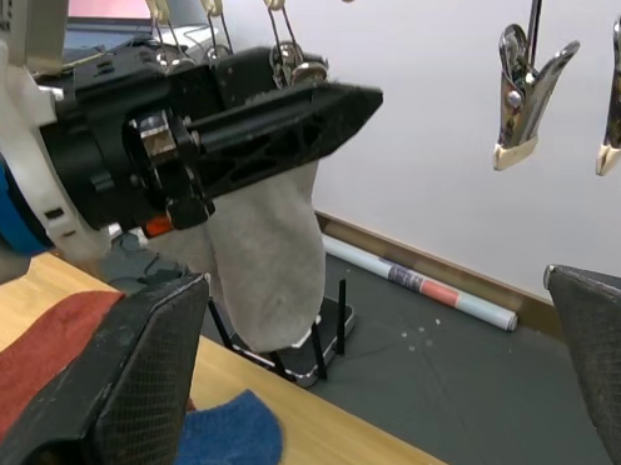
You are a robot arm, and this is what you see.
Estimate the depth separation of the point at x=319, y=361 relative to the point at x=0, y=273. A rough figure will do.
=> Roughly 829 mm farther from the camera.
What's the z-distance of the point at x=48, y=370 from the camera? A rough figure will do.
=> Roughly 366 mm.
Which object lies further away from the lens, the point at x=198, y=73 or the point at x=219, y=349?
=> The point at x=219, y=349 lies farther out.
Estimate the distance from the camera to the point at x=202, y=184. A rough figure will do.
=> I'd estimate 165 mm.
